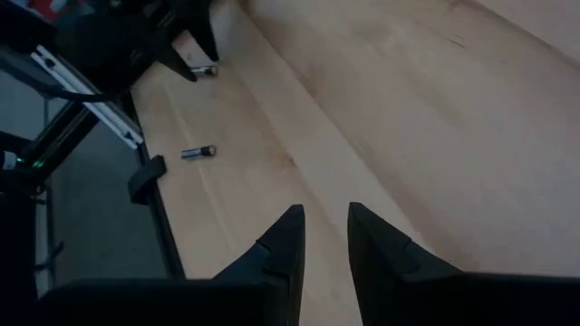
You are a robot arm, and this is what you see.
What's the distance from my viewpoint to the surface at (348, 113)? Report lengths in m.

0.244

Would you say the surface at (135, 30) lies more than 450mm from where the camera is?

Nope.

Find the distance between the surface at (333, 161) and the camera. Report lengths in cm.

23.8

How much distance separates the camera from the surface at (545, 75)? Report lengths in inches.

7.3

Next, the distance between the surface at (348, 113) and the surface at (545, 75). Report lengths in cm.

12.8

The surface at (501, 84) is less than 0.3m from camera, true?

Yep.

